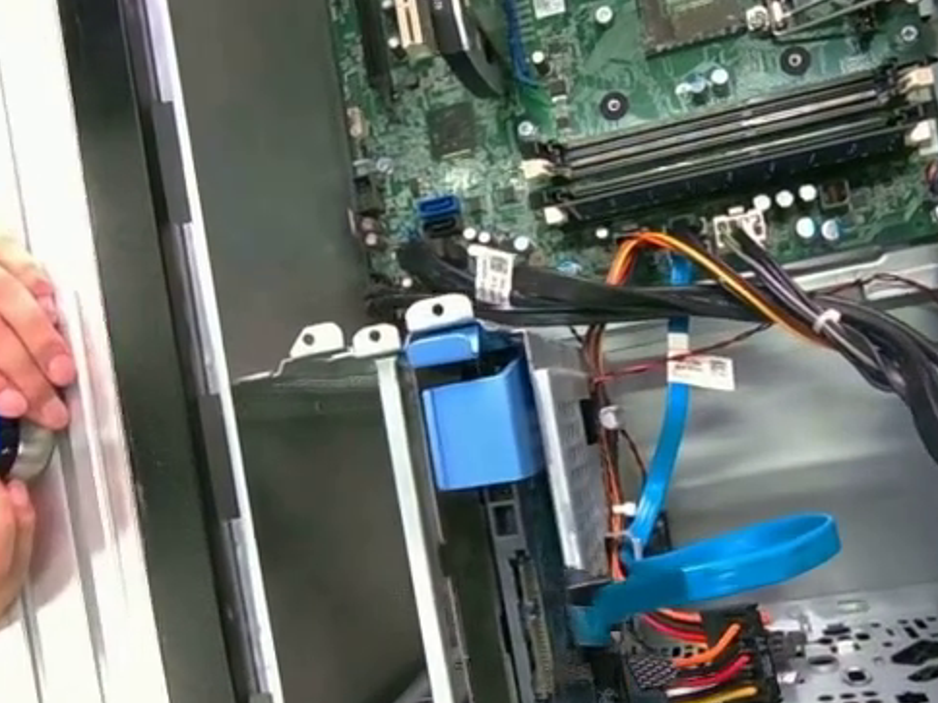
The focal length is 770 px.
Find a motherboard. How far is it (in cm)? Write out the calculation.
Location: (566, 84)
Edges: (345, 102), (933, 102)
Apparent size = 933 − 345 = 588 px
Actual size ≈ 24.7 cm
Depth = focal length × actual size / apparent size = 770 × 24.7 / 588 = 32.3 cm
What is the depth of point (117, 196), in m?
0.192
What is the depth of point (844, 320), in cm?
25.7
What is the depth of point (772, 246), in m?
0.313
